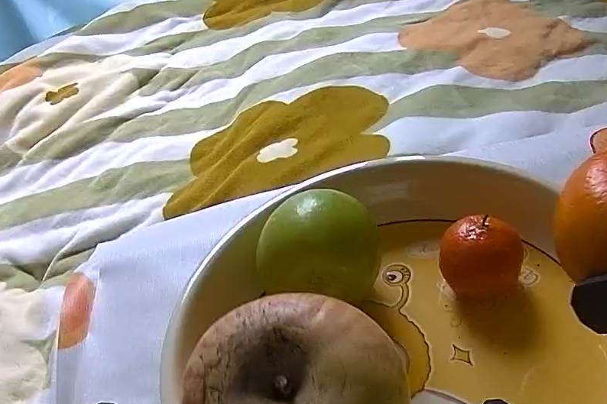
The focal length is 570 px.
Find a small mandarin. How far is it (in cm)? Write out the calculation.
Pixel: (482, 256)
Endpoints: (482, 214), (482, 302)
Size in the image = 302 − 214 = 88 px
True size ≈ 3.6 cm
Distance from the camera = focal length × true size ÷ size in the image = 570 × 3.6 ÷ 88 = 23.3 cm
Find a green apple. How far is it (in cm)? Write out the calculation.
Pixel: (319, 244)
Endpoints: (259, 237), (379, 251)
Size in the image = √((379 − 259)² + (251 − 237)²) = 121 px
True size ≈ 4.9 cm
Distance from the camera = focal length × true size ÷ size in the image = 570 × 4.9 ÷ 121 = 23.1 cm
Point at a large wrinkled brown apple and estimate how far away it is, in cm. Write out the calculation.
Pixel: (296, 401)
Endpoints: (180, 403), (412, 403)
Size in the image = 412 − 180 = 232 px
True size ≈ 6.9 cm
Distance from the camera = focal length × true size ÷ size in the image = 570 × 6.9 ÷ 232 = 17.0 cm
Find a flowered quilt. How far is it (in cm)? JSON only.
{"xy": [309, 71], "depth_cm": 74.7}
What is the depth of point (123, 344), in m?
0.262
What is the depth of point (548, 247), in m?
0.240
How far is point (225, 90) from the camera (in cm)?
79.4
